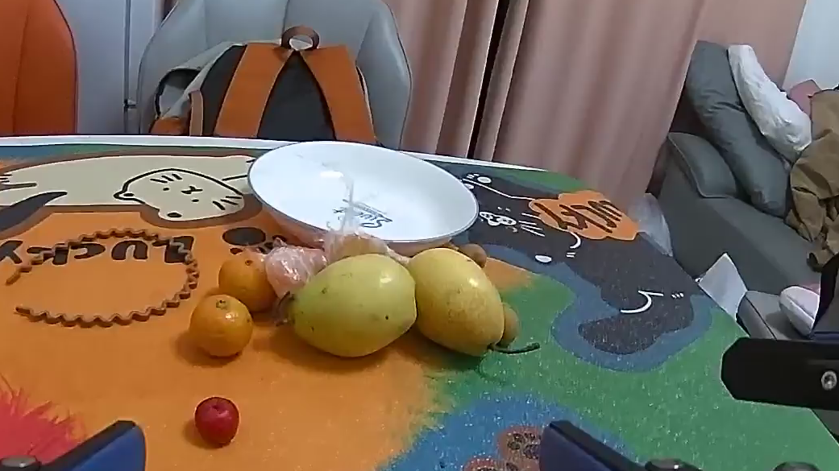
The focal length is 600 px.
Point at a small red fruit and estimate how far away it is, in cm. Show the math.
Pixel: (217, 415)
Edge pixels: (217, 396), (217, 448)
Size in the image = 448 - 396 = 52 px
Physical size ≈ 2.8 cm
Depth = focal length × physical size / size in the image = 600 × 2.8 / 52 = 32.3 cm
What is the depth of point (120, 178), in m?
0.565
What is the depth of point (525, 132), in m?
1.899
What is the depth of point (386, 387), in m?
0.372
